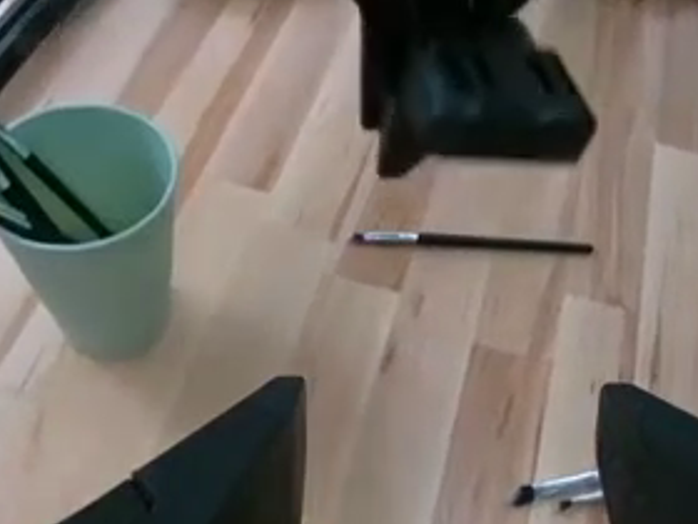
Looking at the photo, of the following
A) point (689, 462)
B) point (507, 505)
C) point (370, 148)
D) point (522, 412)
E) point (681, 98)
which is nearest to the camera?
point (689, 462)

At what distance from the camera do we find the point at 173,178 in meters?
0.341

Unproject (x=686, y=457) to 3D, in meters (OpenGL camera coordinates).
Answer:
(0.034, -0.020, -0.079)

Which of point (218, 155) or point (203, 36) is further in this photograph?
point (203, 36)

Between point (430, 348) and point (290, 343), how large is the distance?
2.89 inches

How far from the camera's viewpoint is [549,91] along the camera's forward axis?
243 millimetres

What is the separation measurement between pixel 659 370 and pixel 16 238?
1.058 feet

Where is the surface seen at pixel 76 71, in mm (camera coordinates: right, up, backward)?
(-175, 122, -531)

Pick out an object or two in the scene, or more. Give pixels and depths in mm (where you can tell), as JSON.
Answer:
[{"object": "lone brush", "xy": [469, 243], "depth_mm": 467}, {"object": "cup", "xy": [93, 223]}]

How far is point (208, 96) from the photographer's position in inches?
20.76

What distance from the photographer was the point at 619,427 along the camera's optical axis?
9.5cm

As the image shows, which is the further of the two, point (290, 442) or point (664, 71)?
point (664, 71)

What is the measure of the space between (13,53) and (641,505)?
523 millimetres

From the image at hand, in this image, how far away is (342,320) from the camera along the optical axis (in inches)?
16.96

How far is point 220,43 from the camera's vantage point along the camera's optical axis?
0.559m

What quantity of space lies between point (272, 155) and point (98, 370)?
0.562 feet

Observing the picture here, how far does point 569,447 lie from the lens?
39.6 cm

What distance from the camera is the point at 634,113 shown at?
54.9 cm
